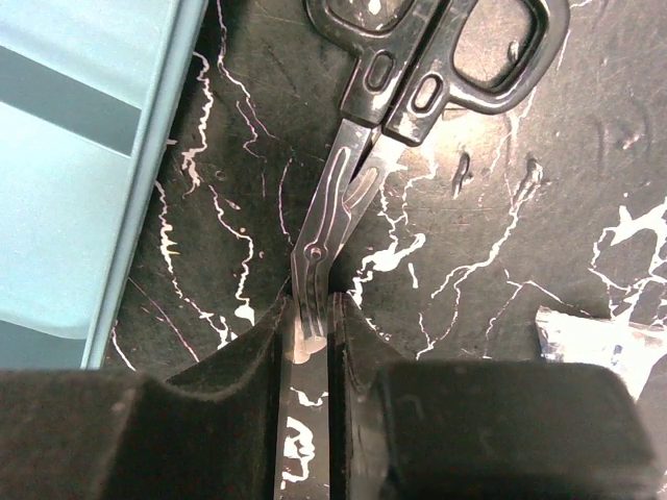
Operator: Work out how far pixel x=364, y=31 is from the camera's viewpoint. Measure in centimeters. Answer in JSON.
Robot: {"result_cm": 9.8}
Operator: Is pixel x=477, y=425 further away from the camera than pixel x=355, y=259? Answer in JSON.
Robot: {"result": false}
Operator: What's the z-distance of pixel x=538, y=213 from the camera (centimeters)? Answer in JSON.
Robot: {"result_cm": 13.0}
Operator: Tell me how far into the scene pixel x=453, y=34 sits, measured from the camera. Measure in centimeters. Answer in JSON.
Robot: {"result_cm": 9.8}
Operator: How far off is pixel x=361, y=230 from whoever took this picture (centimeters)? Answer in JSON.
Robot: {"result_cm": 13.3}
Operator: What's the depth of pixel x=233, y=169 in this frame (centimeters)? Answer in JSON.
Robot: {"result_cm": 12.0}
